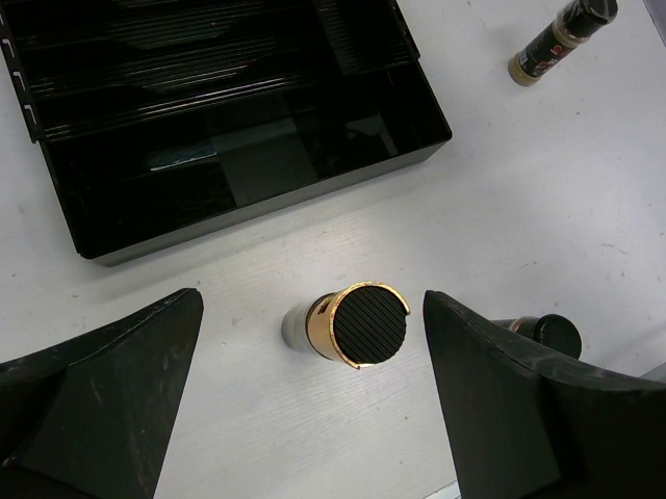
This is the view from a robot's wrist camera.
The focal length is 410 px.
[request] I'd like to know which is nearer the camera: the dark spice jar at pixel (547, 332) or the upright yellow-banded spice jar at pixel (358, 324).
[reply] upright yellow-banded spice jar
[request] Farther one, the surface at (191, 201) or the surface at (154, 310)?
[reply] surface at (191, 201)
[request] distance from camera to the surface at (496, 104)? (in millimeters)
[reply] 457
[request] So is the surface at (187, 280) further from the camera than 720 mm, would you say? Yes or no?
[reply] no
[request] How far is the surface at (223, 461) from where the picture was taken? (in millimeters)
[reply] 325
